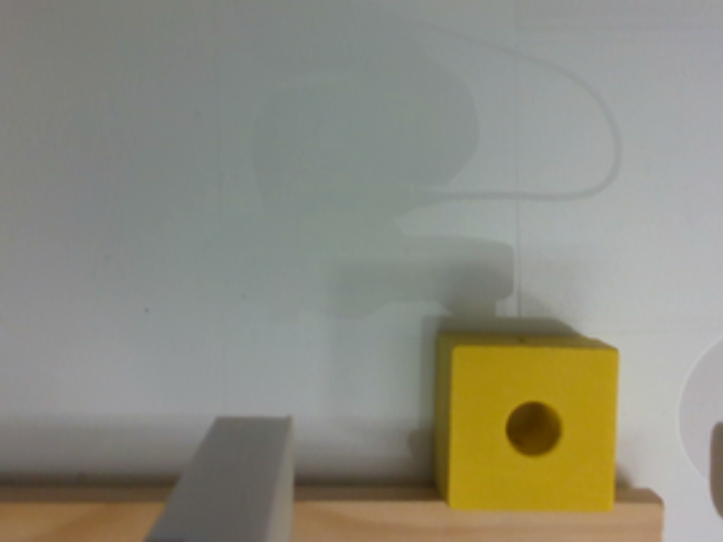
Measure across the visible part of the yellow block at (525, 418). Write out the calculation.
True span ≈ 5.1 cm
Edge pixels: (523, 510), (528, 339)
Span in pixels = √((528 - 523)² + (510 - 339)²) = 171 px
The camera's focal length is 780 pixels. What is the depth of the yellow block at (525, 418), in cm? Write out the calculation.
Distance = focal length × true span / span in pixels = 780 × 5.1 / 171 = 23.3 cm
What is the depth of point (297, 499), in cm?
24.7
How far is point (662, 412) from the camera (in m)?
0.267
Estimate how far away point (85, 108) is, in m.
0.255
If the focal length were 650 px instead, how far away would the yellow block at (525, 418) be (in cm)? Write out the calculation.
Distance = focal length × true span / span in pixels = 650 × 5.1 / 171 = 19.4 cm
